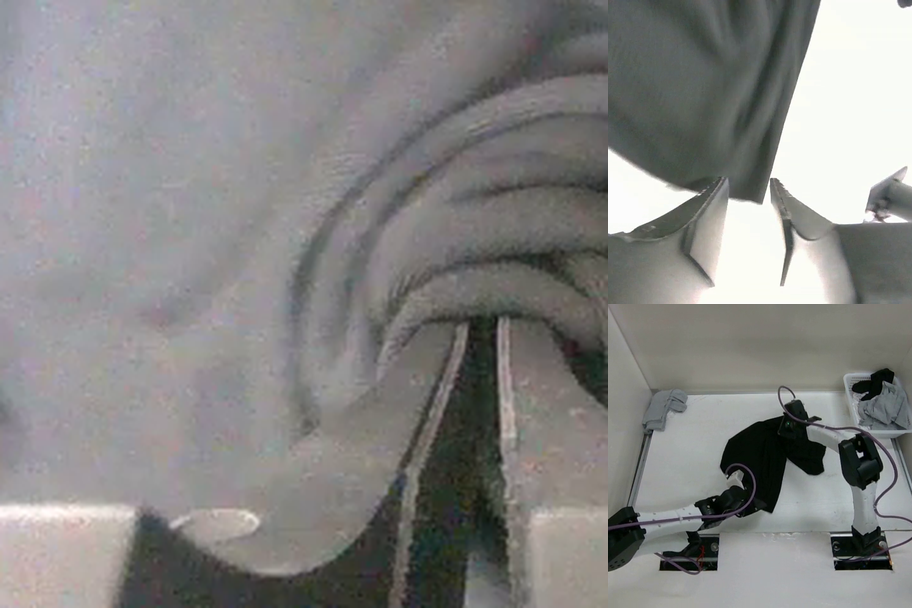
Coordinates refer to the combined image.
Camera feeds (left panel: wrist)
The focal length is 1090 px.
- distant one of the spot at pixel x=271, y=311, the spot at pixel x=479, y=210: The spot at pixel x=271, y=311.
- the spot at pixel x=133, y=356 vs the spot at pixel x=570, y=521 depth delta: 17.0 centimetres.
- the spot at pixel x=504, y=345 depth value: 12.2 centimetres.
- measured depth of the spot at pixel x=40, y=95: 19.5 centimetres.
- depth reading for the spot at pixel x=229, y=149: 17.5 centimetres.
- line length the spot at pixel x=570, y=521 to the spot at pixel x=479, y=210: 11.5 centimetres.
